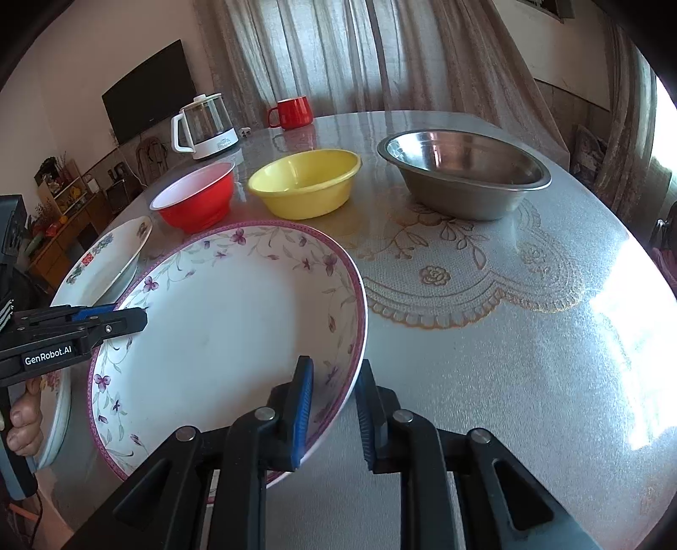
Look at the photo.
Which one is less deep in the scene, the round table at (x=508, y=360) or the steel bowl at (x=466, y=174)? round table
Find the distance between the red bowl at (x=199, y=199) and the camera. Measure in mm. 230
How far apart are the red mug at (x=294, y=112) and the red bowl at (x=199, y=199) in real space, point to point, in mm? 486
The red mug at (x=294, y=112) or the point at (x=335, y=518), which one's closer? point at (x=335, y=518)
